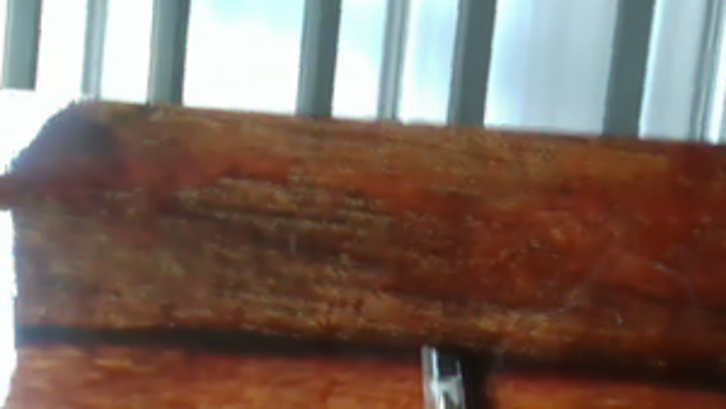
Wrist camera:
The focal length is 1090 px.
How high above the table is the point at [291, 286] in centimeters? 0 cm
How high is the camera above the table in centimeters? 28 cm
